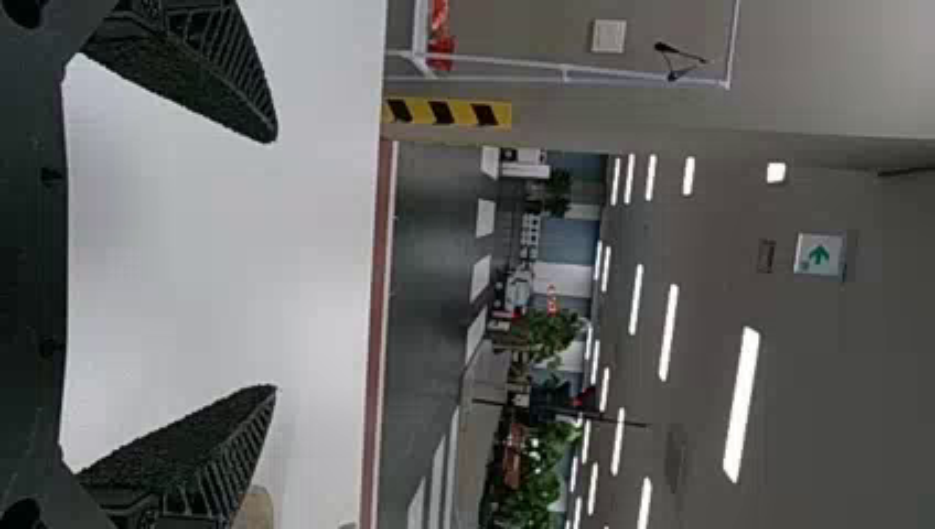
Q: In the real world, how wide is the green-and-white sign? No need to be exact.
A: About 0.2 m
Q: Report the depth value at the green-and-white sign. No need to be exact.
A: About 2.7 m
